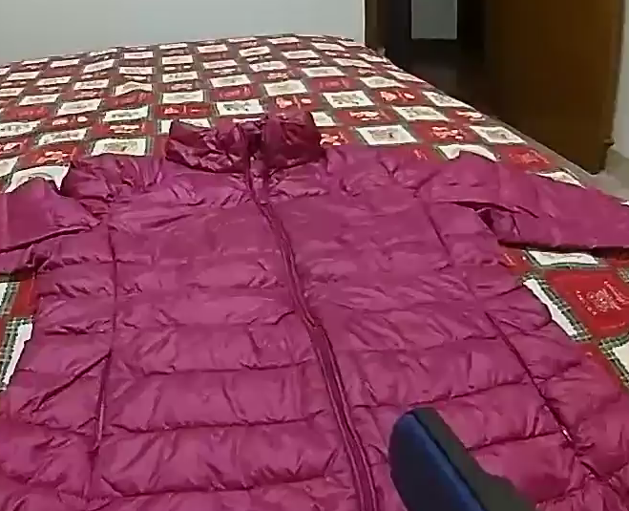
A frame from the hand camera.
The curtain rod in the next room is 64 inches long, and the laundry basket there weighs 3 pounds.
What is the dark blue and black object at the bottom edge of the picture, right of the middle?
Part of the gripper

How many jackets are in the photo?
One jacket

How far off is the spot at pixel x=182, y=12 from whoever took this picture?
Its depth is about 217.2cm.

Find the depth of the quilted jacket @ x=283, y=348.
The camera is 37.9cm from the quilted jacket @ x=283, y=348.

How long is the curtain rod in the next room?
The curtain rod in the next room is 64 inches long.

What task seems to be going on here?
A garment laid out flat on a bed seems about to be folded.

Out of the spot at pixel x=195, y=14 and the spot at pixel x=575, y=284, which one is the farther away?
My answer is the spot at pixel x=195, y=14.

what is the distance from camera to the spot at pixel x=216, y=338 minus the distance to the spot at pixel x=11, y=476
The gap is 11.1cm.

